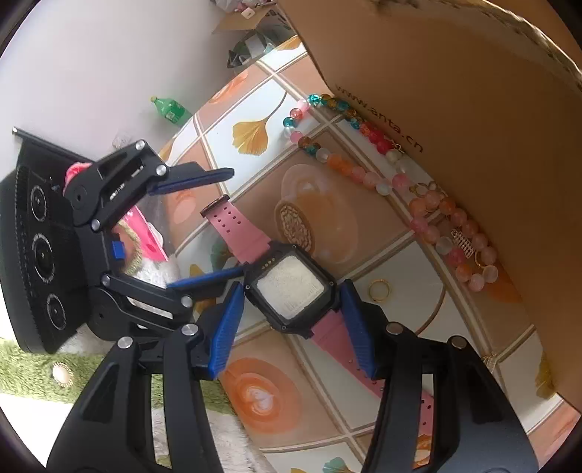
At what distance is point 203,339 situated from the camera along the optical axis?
75 mm

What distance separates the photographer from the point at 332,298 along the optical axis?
0.394 feet

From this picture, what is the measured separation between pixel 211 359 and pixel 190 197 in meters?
0.18

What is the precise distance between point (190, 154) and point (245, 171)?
93 mm

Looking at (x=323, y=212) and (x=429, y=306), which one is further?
(x=323, y=212)

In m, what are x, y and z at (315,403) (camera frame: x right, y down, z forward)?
(0.016, 0.113, 0.124)

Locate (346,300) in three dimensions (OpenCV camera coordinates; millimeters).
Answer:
(27, 32, 107)

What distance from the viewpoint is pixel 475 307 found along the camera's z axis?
93mm

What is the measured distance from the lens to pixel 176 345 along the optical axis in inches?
2.61

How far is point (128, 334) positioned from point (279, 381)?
0.356ft

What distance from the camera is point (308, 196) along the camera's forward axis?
15.2cm

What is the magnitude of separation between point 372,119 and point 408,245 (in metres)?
0.08

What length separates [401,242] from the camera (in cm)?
12.0

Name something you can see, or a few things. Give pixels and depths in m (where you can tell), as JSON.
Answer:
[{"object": "cardboard box", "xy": [458, 124]}, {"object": "patterned tablecloth", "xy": [254, 399], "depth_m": 0.144}]

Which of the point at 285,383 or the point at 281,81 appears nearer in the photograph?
the point at 285,383

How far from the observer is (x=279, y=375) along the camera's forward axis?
13.9 centimetres

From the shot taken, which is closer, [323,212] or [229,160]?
[323,212]

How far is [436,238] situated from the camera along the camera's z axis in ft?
0.36
